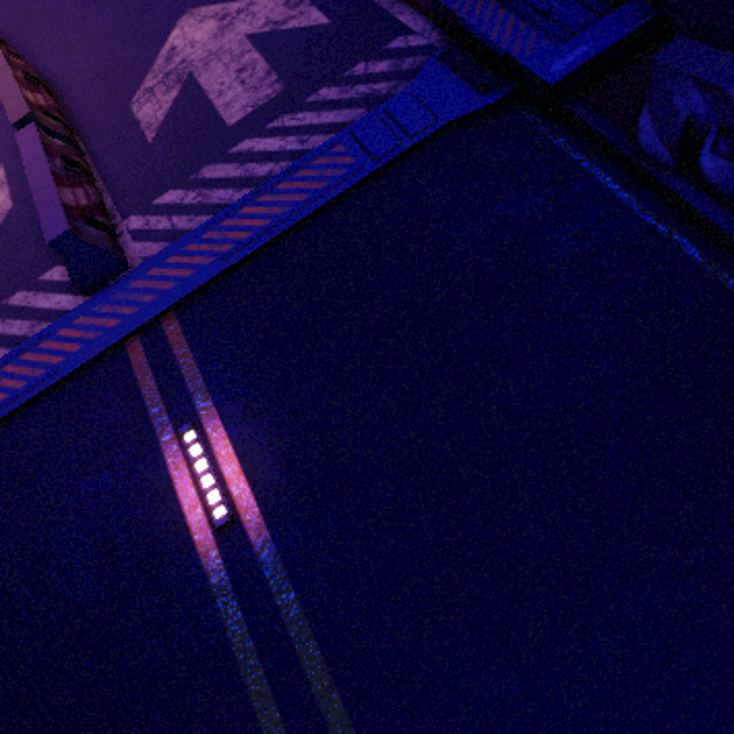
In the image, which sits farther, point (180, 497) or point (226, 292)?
point (226, 292)

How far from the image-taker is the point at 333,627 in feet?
16.7

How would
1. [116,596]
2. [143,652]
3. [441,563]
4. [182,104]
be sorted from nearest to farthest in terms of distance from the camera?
1. [441,563]
2. [143,652]
3. [116,596]
4. [182,104]

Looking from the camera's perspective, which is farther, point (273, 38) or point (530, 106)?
point (273, 38)

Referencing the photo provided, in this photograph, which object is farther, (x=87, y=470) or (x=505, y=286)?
(x=87, y=470)

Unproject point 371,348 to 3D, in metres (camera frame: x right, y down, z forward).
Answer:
(0.04, -0.17, 6.30)

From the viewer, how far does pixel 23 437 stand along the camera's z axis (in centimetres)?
728

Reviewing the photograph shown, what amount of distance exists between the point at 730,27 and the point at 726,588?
4.81 metres

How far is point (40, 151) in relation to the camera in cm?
840

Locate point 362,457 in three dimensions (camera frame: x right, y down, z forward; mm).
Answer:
(-33, 801, 5747)

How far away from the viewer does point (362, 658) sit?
4.90 metres

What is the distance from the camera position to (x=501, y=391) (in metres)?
5.61

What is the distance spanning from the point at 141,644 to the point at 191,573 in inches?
27.2

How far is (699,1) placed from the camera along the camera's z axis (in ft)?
19.9

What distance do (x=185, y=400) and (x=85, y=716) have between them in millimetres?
2935

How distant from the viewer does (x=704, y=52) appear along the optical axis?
17.3 feet

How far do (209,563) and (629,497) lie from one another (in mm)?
3521

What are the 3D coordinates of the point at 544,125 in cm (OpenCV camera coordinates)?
(185, -250, 696)

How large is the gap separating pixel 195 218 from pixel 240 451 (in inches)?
132

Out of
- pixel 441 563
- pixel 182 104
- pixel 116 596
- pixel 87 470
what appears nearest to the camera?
pixel 441 563

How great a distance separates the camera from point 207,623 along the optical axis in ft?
17.9

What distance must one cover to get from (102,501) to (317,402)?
2364mm

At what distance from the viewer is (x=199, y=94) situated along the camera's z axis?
9.45 metres
